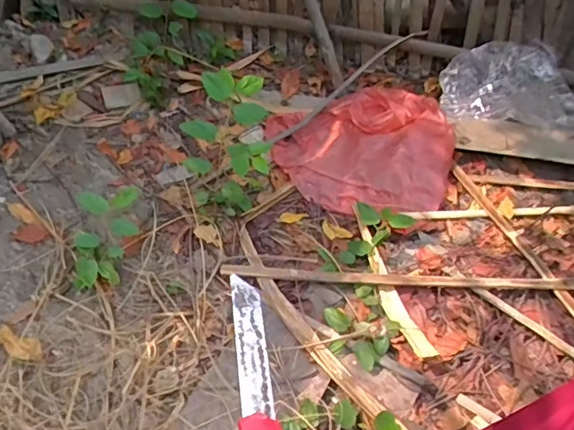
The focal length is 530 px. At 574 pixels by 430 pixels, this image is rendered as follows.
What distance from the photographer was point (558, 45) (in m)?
1.196

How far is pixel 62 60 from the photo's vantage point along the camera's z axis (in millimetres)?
1261

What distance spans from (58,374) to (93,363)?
0.167 ft

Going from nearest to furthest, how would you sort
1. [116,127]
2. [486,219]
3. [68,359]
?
[68,359] → [486,219] → [116,127]

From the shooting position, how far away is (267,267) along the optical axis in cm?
95.5

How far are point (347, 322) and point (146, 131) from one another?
0.650m

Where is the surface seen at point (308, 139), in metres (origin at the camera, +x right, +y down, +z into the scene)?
(0.048, -0.170, 1.182)

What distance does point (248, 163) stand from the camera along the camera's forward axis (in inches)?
36.93

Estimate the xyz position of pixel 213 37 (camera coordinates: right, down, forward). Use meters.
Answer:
(-0.190, -0.459, 1.343)

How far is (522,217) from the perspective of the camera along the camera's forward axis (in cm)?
109.4

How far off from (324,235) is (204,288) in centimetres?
25.7

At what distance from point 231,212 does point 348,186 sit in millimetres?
249

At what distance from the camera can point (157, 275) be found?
3.080ft

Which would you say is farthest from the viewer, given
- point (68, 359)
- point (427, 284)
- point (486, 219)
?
point (486, 219)

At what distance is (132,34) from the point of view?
138.5 cm

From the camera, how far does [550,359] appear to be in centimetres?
89.5

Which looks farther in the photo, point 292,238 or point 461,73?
point 461,73

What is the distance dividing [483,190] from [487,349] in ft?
1.192

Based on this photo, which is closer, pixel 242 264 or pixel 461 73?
pixel 242 264

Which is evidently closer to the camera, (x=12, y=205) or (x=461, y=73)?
(x=12, y=205)

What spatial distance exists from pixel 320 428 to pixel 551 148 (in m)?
0.799

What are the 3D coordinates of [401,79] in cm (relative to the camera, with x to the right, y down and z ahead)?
(28.1, -33.4, 129.4)

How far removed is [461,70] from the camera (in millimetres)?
1201
